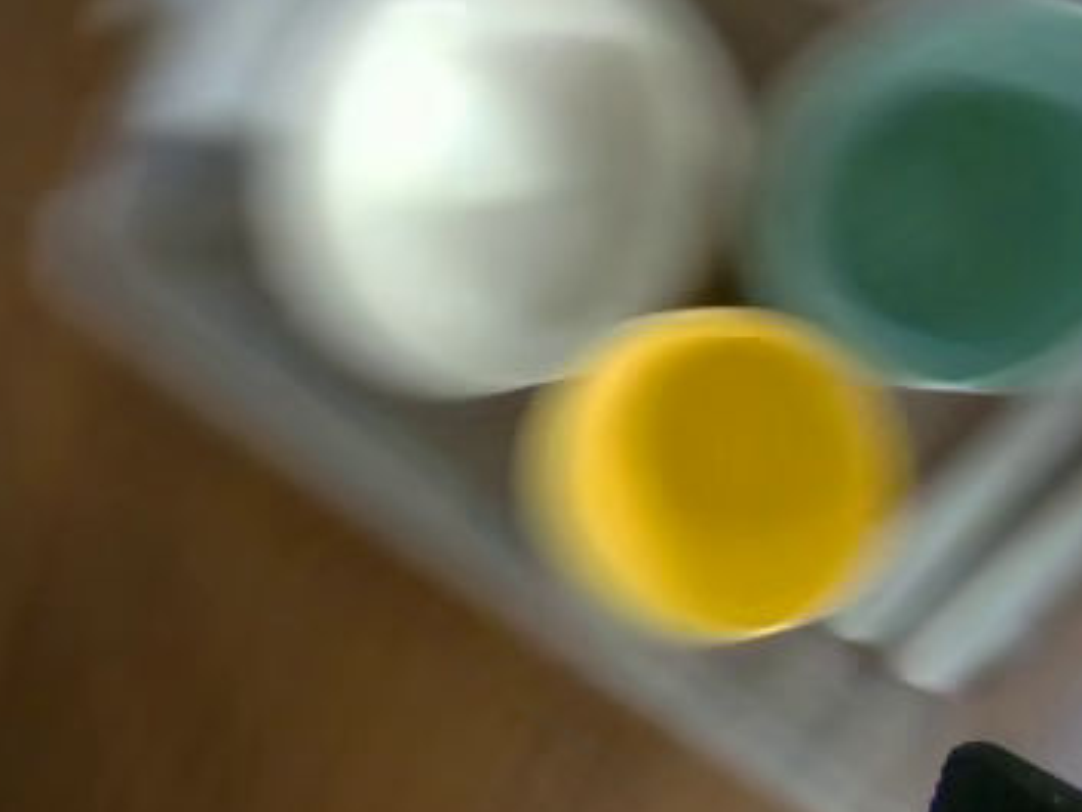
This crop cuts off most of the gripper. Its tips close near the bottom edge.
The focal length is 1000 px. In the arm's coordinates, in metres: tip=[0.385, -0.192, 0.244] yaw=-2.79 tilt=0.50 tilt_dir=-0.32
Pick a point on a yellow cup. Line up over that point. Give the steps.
Yellow cup: at (715, 451)
Where the gripper would land: (725, 500)
Gap right in the picture ~ -0.003 m
Gap up in the picture ~ 0.012 m
Picture right, in the arm's axes = (cos(yaw), sin(yaw)) = (cos(-2.79), sin(-2.79)) = (-0.939, -0.344)
Picture up, in the arm's axes = (-sin(yaw), cos(yaw)) = (0.344, -0.939)
Move = gap right * picture right + gap up * picture up = -0.003 * (-0.939, -0.344) + 0.012 * (0.344, -0.939) = (0.007, -0.010) m
Goal = tip + move = (0.385, -0.192) + (0.007, -0.010) = (0.392, -0.202) m
Length of the move = sqrt(0.007**2 + (-0.010)**2) = 0.012 m
Lined up before moving (within 0.02 m)? 0.012 < 0.02, so yes
